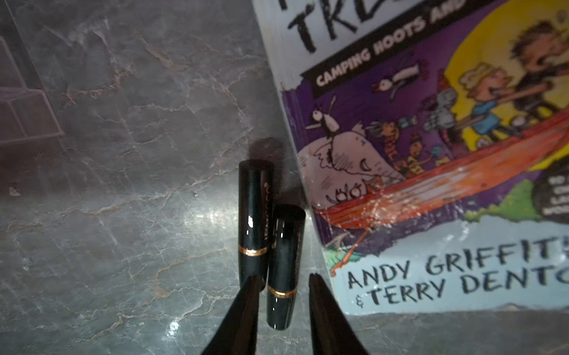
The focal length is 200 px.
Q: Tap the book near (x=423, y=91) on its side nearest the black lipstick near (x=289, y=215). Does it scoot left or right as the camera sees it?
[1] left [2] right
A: [2] right
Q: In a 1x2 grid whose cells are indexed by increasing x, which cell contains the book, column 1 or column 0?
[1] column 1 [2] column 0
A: [1] column 1
